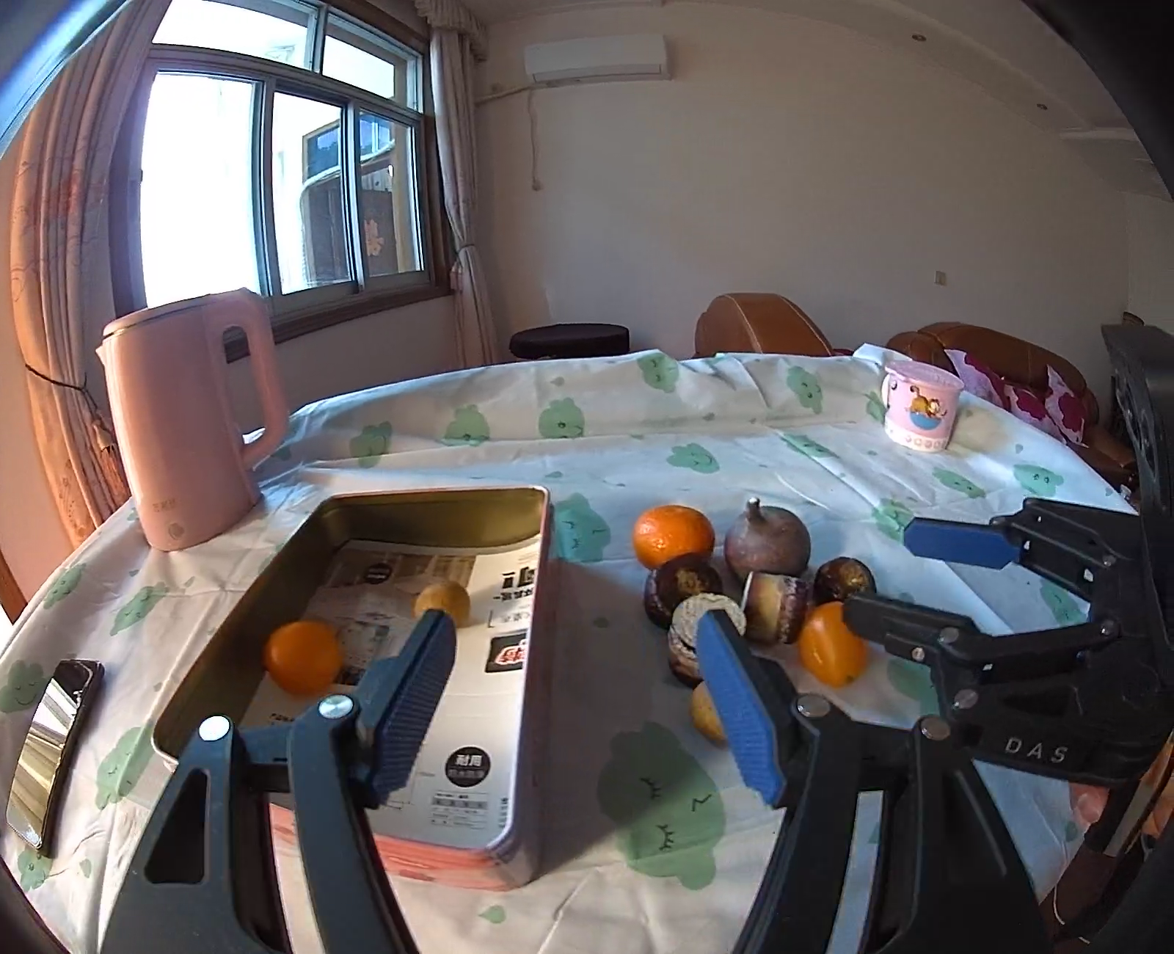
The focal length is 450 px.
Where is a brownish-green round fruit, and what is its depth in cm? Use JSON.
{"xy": [690, 574], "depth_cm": 21.4}
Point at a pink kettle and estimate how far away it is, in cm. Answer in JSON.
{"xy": [189, 461], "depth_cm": 28.1}
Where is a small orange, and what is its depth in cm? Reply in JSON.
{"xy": [666, 531], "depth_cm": 23.6}
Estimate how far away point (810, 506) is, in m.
0.301
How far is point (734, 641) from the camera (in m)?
0.098
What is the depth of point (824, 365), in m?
0.479
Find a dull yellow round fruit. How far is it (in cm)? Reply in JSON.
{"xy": [450, 597], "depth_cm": 21.1}
